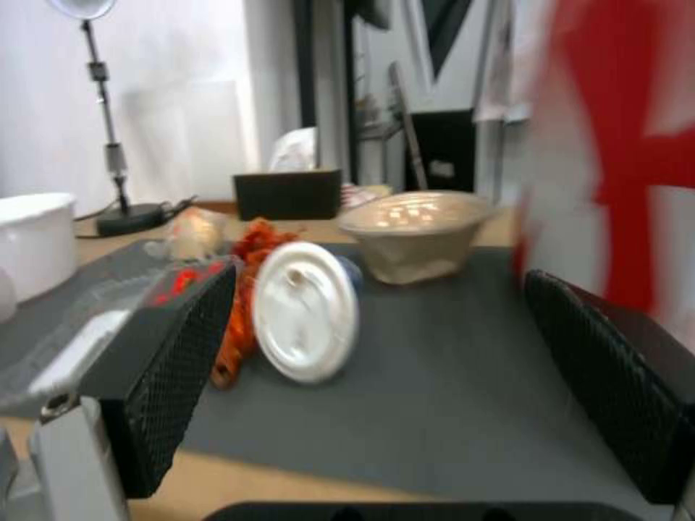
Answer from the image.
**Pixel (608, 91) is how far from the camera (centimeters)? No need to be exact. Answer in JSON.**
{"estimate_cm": 22}

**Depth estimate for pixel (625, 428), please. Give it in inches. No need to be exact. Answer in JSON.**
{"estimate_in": 3}

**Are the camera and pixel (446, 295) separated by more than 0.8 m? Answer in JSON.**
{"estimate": false}

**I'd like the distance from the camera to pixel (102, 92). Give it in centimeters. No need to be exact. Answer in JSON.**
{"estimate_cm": 82}

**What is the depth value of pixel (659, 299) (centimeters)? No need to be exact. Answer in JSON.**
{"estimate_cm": 19}

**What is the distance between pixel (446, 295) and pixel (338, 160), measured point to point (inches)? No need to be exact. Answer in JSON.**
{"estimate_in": 39}

